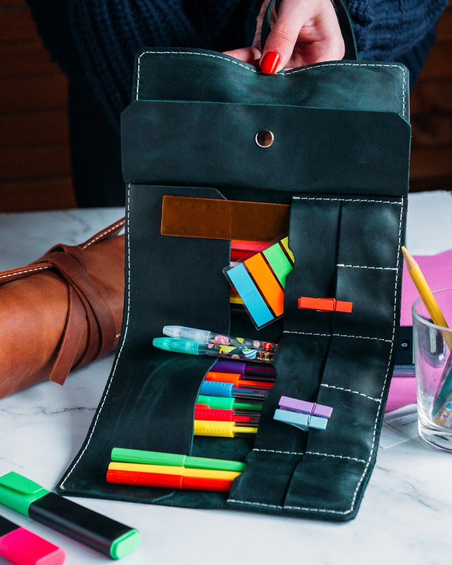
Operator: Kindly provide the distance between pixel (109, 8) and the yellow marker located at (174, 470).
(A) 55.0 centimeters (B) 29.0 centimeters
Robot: A
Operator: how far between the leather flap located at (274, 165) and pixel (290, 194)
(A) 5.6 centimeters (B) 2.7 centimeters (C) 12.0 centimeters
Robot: B
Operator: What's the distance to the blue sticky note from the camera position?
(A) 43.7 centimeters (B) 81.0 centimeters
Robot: B
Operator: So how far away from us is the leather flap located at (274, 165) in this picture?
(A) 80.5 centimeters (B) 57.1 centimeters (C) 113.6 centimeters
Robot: A
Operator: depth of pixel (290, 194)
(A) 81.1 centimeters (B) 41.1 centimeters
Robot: A
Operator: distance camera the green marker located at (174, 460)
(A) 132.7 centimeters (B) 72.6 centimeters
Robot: B
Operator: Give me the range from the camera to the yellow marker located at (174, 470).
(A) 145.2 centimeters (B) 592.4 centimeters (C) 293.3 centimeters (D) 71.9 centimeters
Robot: D
